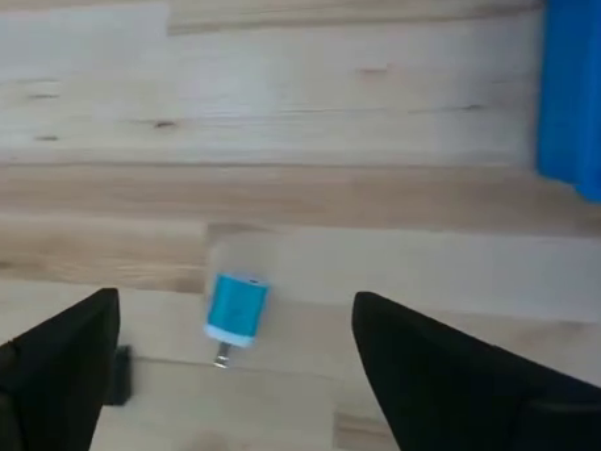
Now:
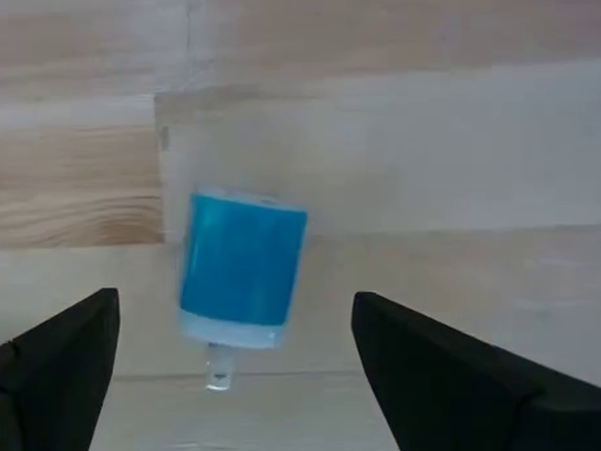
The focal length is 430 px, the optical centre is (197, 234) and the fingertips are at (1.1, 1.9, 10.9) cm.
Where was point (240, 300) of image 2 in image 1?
[232, 320]
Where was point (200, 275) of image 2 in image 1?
[218, 310]
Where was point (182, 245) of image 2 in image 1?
[212, 296]
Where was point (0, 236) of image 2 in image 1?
[125, 280]
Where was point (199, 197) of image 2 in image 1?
[220, 276]
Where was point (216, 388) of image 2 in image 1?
[221, 366]
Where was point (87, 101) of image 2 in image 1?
[175, 222]
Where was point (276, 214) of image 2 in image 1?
[251, 288]
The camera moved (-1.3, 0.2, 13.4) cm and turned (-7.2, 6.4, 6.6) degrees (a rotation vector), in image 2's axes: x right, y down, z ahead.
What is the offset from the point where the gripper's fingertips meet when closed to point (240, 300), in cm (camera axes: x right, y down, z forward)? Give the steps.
In image 1: (232, 320)
Lens distortion: small
Without the rotation = (232, 320) rotated by (7.2, -6.4, -6.6) degrees = (190, 263)
Disparity in x = 190 − 240 = -50 px
Pixels from centre = 190 − 197 = -7 px
Depth = (focal length × move right − pixels from centre × move ahead) / disparity = (430 × (-1.3) − (-7) × 13.4) / (-50) = (-559 − (-93.8)) / (-50) = -465.2 / (-50) = 9.3 cm
Right of the camera = (x − centre x) × depth / focal length = (240 − 197) × 9.3 / 430 = 0.9 cm
Down from the camera = (y − centre y) × depth / focal length = (300 − 234) × 9.3 / 430 = 1.4 cm
Offset = (right, down, depth) − fingertips = (0.9, 1.4, 9.3) − (1.1, 1.9, 10.9) = (-0.2, -0.5, -1.6) cm
Would closing now pinch that exact spot? yes
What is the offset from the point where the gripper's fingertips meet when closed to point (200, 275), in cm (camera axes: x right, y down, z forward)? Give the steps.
In image 1: (218, 310)
Lens distortion: small
Without the rotation = (218, 310) rotated by (7.2, -6.4, -6.6) degrees = (175, 255)
Disparity in x = 175 − 200 = -25 px
Pixels from centre = 175 − 197 = -22 px
Depth = (focal length × move right − pixels from centre × move ahead) / disparity = (430 × (-1.3) − (-22) × 13.4) / (-25) = (-559 − (-294.8)) / (-25) = -264.2 / (-25) = 10.6 cm
Right of the camera = (x − centre x) × depth / focal length = (200 − 197) × 10.6 / 430 = 0.1 cm
Down from the camera = (y − centre y) × depth / focal length = (275 − 234) × 10.6 / 430 = 1.0 cm
Offset = (right, down, depth) − fingertips = (0.1, 1.0, 10.6) − (1.1, 1.9, 10.9) = (-1.0, -0.9, -0.3) cm
Would closing now pinch that exact spot? yes
